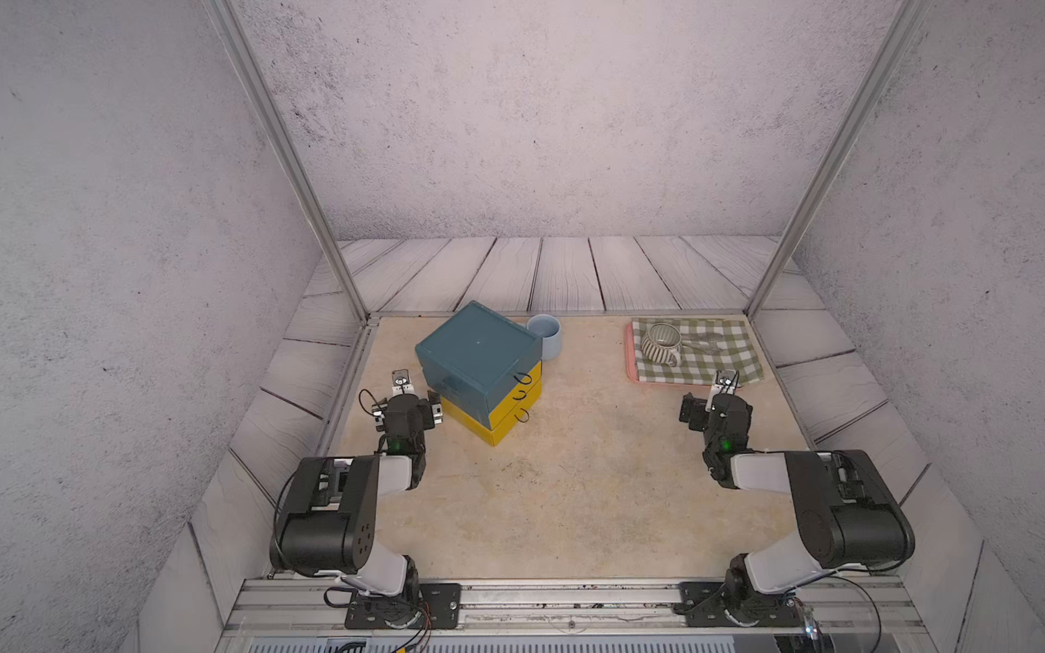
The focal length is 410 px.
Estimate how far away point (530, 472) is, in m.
0.916
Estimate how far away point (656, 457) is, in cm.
94.1
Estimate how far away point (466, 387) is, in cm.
80.7
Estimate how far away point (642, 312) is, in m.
1.271
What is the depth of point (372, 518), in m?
0.493
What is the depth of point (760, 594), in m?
0.633
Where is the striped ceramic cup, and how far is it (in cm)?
(662, 342), 114.2 cm
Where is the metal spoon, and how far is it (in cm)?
(711, 343), 115.3 cm
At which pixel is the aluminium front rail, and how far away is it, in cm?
(487, 609), 75.7 cm
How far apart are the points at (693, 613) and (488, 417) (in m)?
0.515
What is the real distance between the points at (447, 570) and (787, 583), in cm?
57.3
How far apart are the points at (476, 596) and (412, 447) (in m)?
0.303
